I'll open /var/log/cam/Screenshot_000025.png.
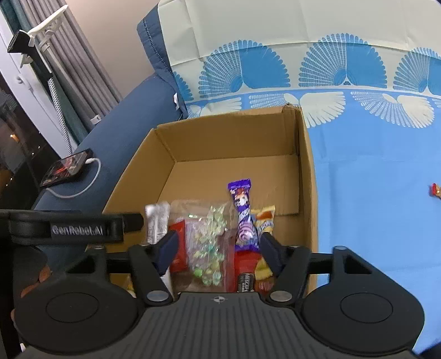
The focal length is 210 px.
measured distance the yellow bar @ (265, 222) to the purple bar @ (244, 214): 3.4 cm
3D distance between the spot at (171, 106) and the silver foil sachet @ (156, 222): 39.3 cm
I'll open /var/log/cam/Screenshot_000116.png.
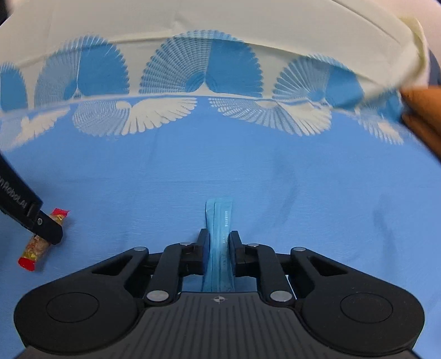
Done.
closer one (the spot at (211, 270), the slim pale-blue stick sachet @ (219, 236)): The spot at (211, 270)
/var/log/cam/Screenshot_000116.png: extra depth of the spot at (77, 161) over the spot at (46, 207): 6.5 cm
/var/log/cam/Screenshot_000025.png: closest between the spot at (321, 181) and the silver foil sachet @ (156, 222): The silver foil sachet @ (156, 222)
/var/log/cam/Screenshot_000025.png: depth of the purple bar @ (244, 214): 28.6 cm
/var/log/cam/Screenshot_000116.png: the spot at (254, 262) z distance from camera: 8.8 cm
